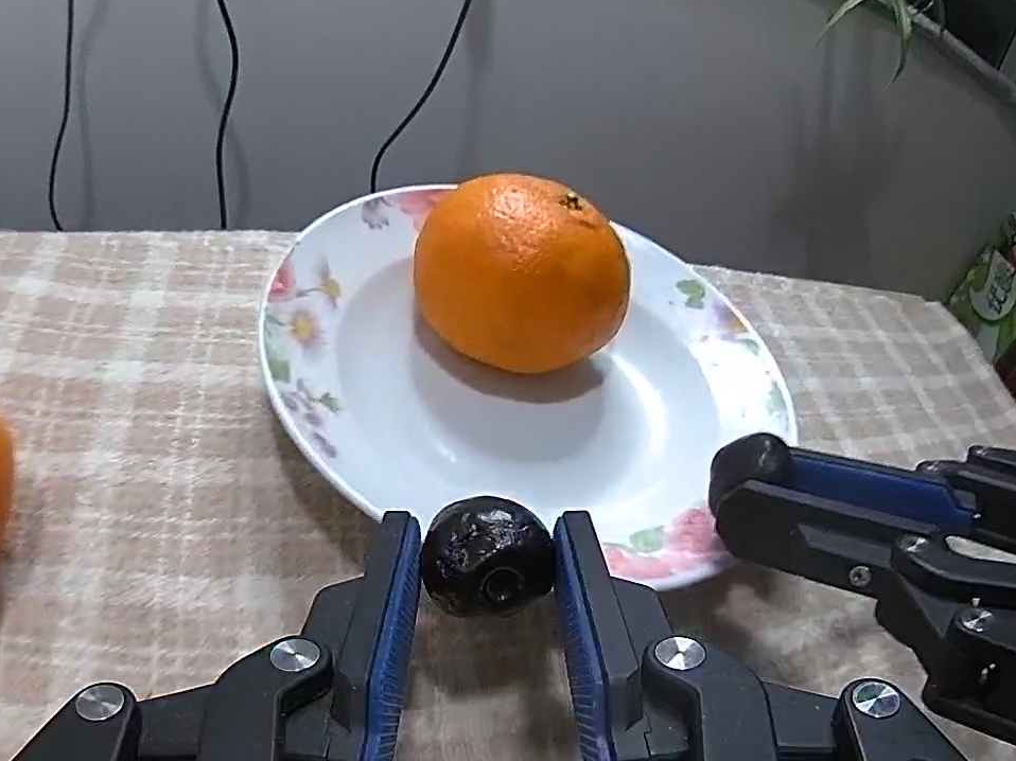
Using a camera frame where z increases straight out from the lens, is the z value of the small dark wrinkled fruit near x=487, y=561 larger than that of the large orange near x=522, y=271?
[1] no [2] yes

1

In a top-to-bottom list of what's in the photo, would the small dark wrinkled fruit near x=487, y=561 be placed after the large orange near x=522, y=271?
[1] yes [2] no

1

